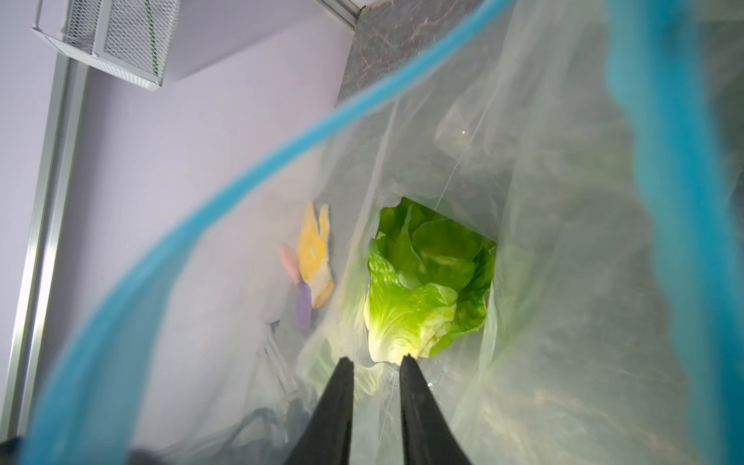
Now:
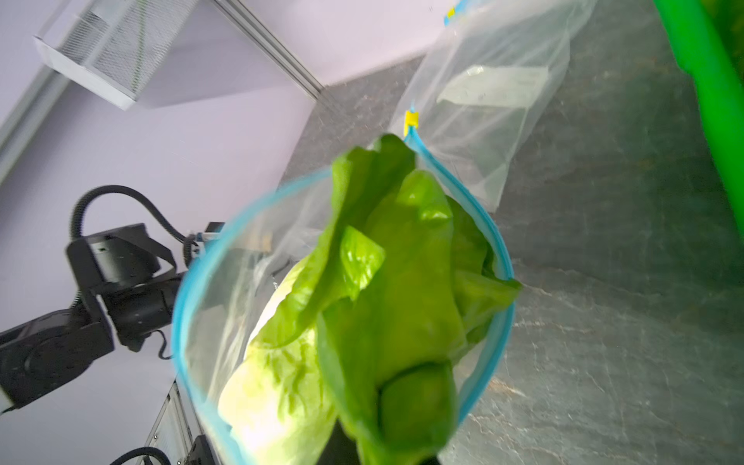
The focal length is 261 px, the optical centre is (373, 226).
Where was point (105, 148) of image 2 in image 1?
[146, 136]
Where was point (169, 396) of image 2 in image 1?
[256, 354]
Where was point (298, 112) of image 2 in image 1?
[334, 50]
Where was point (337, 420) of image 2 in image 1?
moved
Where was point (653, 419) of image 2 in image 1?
out of view
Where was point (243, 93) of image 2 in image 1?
[269, 38]
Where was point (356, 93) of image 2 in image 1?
[411, 16]
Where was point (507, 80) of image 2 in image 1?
out of view
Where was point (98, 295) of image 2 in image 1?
moved
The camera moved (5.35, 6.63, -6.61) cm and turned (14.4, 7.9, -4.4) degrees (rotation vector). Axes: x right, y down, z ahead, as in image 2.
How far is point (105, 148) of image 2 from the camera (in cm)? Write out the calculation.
Same point in image 1: (146, 136)
Lens distortion: small
Without the rotation = (146, 136) rotated by (-14.4, -7.9, 4.4) degrees = (99, 178)
Parallax in y = 178 - 148 = 30 px
Pixels from centre = 178 - 226 = -48 px
Depth = (focal length * move down - pixels from centre * move ahead) / parallax = (261 * 6.63 - (-48) * (-6.61)) / 30 = (1730.43 - 317.28) / 30 = 1413.15 / 30 = 47.1 cm
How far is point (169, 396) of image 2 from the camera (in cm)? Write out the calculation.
Same point in image 1: (256, 354)
Lens distortion: small, but non-square pixels can throw off triangulation
Depth by eye ≈ 58.7 cm
